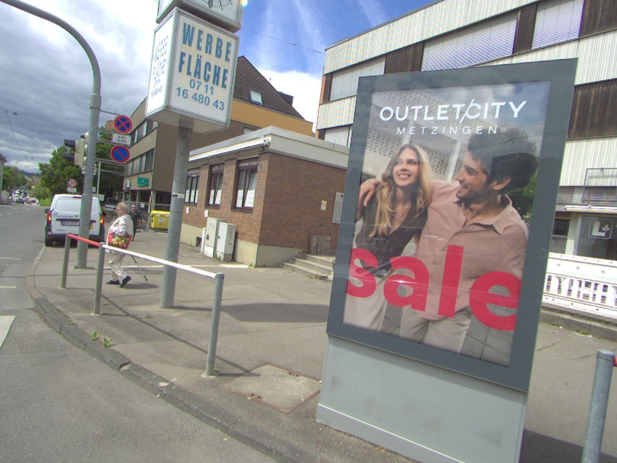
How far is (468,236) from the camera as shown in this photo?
2.53 metres

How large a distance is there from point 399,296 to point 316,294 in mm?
5593

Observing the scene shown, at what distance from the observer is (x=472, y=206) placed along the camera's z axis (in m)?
2.53

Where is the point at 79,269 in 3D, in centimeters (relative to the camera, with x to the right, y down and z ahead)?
(-531, 85, 878)

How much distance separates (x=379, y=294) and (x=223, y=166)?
45.3 feet

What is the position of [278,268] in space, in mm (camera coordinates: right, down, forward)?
(-945, 1130, 12043)

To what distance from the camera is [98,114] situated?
884 cm

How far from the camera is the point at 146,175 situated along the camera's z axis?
3032 cm

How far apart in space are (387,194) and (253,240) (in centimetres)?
971

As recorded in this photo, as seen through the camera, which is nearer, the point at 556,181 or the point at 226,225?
the point at 556,181

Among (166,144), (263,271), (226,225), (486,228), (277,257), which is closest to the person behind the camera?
(486,228)

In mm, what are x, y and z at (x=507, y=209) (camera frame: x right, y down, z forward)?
(1253, -131, 2405)

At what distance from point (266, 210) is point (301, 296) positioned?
467cm

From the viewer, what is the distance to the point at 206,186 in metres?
17.0

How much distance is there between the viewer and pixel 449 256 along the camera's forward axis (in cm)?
257

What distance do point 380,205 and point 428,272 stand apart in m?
0.58

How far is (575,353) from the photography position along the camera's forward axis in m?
5.53

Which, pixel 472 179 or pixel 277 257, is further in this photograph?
pixel 277 257

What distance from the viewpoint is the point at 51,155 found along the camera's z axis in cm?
6718

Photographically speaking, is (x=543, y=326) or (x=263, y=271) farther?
(x=263, y=271)

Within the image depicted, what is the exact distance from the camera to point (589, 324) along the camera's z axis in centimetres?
667

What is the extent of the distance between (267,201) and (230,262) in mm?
2656

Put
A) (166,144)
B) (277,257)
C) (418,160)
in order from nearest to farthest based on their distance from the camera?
(418,160)
(277,257)
(166,144)
